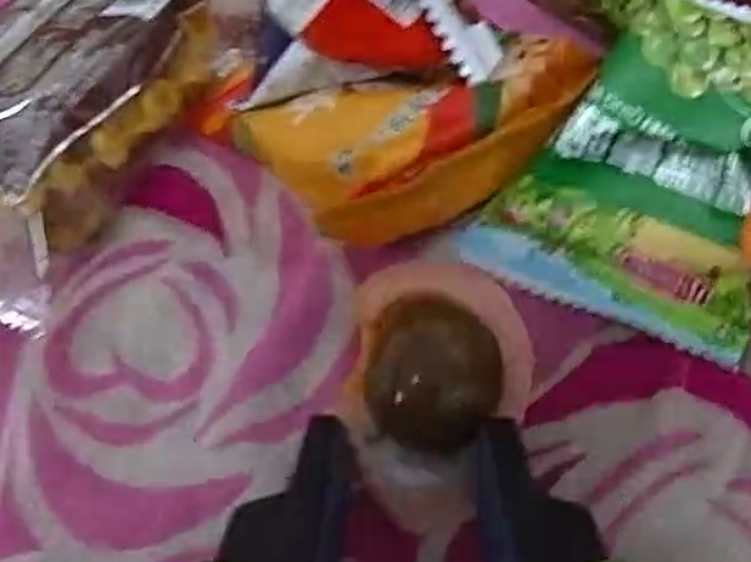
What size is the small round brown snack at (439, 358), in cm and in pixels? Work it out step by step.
Physical span ≈ 2.5 cm
Edges: (415, 450), (454, 303)
Span in pixels = √((454 − 415)² + (450 − 303)²) = 152 px
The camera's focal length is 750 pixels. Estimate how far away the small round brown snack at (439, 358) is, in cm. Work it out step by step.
Depth = focal length × physical span ÷ span in pixels = 750 × 2.5 ÷ 152 = 12.3 cm
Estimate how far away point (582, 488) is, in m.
0.12
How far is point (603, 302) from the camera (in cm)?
13.3
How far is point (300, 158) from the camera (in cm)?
14.0
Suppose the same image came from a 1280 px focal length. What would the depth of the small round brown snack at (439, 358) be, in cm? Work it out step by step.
Depth = focal length × physical span ÷ span in pixels = 1280 × 2.5 ÷ 152 = 21.1 cm
